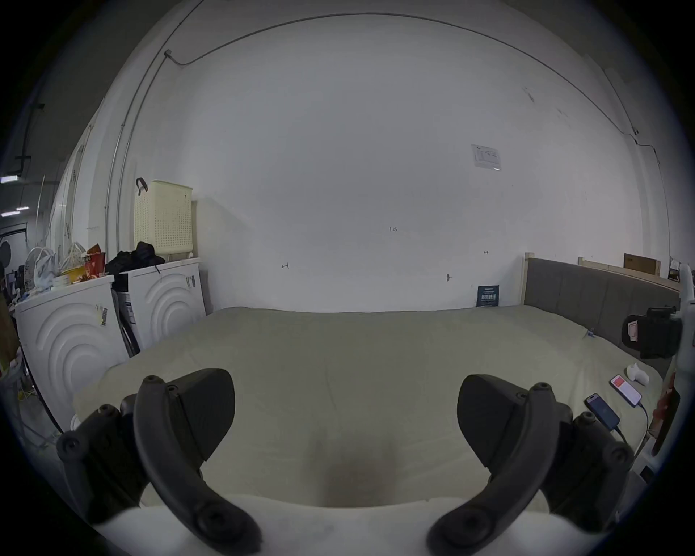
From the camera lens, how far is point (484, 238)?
1.08 metres

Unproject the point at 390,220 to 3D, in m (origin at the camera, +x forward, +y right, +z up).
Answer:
(1.109, 0.239, 0.328)

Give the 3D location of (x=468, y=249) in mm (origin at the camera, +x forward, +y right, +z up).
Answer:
(1106, 734, 179)

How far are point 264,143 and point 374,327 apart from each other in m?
1.29

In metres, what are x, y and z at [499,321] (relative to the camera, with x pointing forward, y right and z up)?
(0.838, 0.763, -0.213)

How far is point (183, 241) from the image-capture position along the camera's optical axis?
1.05 meters

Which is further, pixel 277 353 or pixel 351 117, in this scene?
pixel 351 117

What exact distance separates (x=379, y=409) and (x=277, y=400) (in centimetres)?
25.3

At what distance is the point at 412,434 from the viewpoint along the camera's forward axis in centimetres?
32.9

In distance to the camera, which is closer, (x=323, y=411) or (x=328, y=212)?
(x=323, y=411)

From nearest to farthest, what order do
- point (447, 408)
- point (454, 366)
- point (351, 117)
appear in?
point (447, 408) → point (454, 366) → point (351, 117)

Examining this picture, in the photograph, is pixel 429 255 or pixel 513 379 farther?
pixel 429 255

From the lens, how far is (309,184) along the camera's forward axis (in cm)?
109.9

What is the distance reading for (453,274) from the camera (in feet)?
3.73

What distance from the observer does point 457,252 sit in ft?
3.65

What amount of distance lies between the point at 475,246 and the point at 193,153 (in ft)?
6.96

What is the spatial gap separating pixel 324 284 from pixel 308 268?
5.03 inches

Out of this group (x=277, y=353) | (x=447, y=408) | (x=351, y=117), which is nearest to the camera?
(x=447, y=408)

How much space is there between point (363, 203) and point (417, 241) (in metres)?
0.38

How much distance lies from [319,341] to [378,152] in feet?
3.44

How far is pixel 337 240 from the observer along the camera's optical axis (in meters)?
1.15

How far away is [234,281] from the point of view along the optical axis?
1.24 m

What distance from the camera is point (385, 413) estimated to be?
39.8cm
